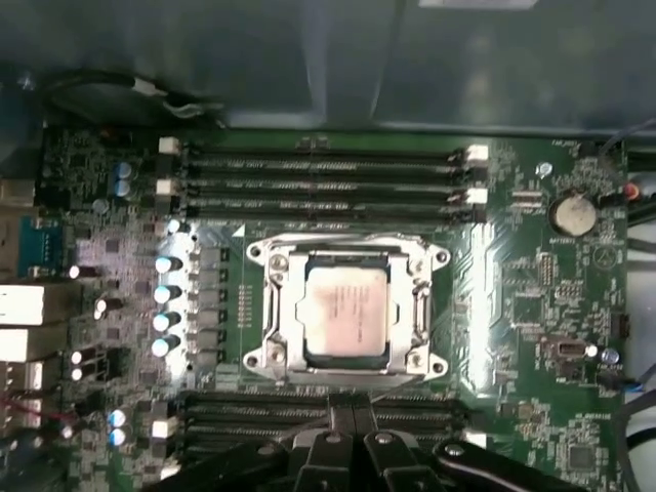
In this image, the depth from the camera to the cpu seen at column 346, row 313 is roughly 199 millimetres.
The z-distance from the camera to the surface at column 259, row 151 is 207 millimetres.
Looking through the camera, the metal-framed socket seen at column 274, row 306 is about 202 millimetres away.
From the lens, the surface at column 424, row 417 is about 202 millimetres away.
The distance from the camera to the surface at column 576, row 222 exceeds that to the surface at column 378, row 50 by 67 millimetres.
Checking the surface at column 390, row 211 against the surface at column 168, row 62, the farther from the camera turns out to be the surface at column 390, row 211.
